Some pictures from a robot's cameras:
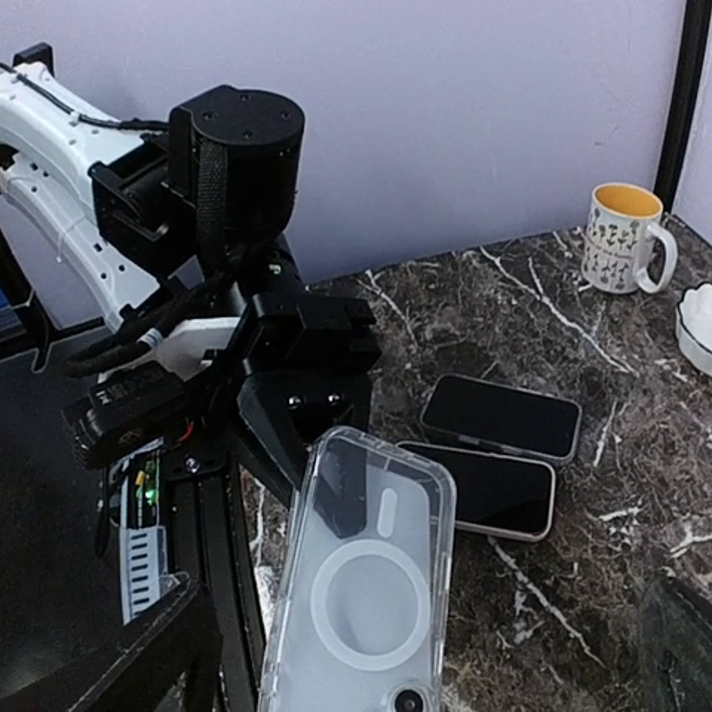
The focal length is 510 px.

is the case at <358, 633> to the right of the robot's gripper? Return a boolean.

false

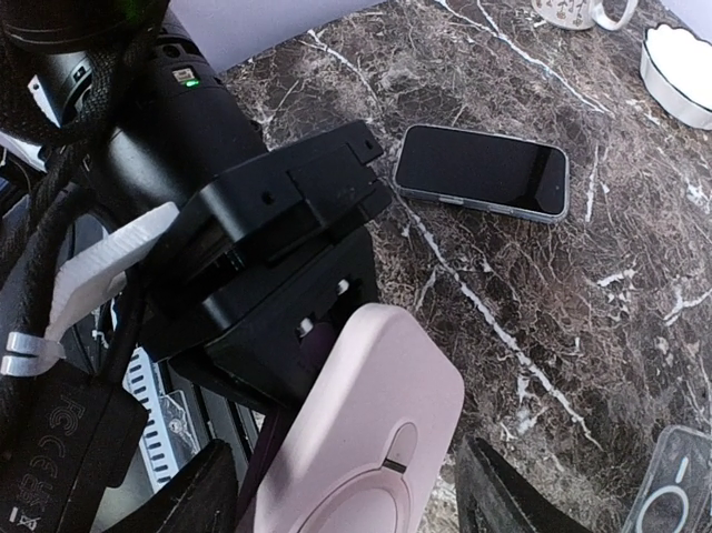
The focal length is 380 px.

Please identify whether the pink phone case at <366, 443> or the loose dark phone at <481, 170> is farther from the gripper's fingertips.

loose dark phone

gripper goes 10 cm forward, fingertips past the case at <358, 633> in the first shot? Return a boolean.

true

